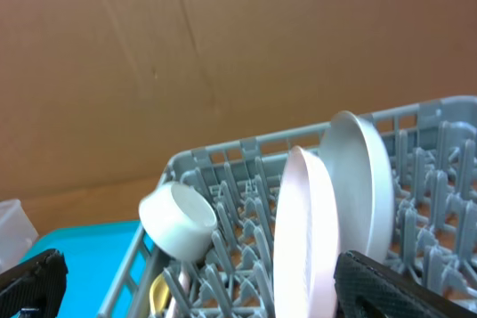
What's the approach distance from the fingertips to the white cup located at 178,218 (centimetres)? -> 22.4 cm
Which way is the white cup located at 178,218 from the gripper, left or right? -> Left
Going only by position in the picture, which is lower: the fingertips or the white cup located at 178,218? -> The fingertips
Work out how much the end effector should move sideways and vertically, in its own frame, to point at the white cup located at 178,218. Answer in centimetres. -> Left: 2.9 cm, down: 14.6 cm
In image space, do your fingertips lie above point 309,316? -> Yes
